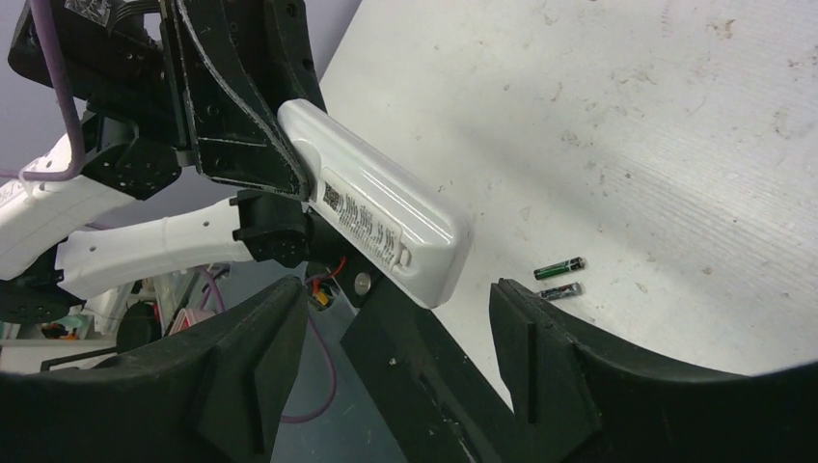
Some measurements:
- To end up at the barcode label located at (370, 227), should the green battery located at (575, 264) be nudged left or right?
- left
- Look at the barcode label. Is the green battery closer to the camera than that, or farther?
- farther
